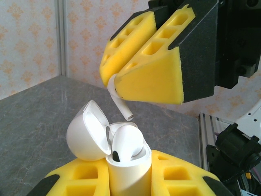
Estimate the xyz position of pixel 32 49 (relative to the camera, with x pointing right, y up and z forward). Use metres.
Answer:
(-0.405, 0.208, 0.673)

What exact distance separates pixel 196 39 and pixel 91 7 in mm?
733

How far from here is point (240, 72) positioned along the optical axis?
0.378 feet

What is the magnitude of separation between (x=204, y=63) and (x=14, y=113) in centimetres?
60.8

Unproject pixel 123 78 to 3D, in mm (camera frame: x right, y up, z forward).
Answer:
(-3, 11, 90)

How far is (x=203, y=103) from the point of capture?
69.6cm

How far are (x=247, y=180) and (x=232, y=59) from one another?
1.566ft

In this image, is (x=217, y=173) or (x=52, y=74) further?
(x=52, y=74)

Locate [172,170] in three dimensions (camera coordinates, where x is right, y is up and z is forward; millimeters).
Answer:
(20, -33, 73)

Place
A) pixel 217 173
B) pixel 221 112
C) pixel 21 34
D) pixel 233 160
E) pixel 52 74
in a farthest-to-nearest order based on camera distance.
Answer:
pixel 52 74 → pixel 221 112 → pixel 21 34 → pixel 217 173 → pixel 233 160

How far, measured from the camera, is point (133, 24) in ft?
0.404

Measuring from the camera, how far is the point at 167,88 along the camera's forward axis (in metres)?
0.090

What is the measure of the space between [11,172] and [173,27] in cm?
44.1

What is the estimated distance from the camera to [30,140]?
17.30 inches

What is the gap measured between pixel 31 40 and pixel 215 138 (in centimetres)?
81.7

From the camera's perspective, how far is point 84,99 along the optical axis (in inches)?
26.26

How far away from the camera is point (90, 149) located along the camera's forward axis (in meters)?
0.071

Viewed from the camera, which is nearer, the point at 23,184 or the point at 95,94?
the point at 23,184

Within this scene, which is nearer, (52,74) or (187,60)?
(187,60)

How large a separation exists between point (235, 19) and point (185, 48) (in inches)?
2.10

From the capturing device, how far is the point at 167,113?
669 mm

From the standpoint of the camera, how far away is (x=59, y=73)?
0.863m

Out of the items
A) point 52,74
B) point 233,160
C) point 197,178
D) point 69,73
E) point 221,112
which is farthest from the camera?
point 69,73
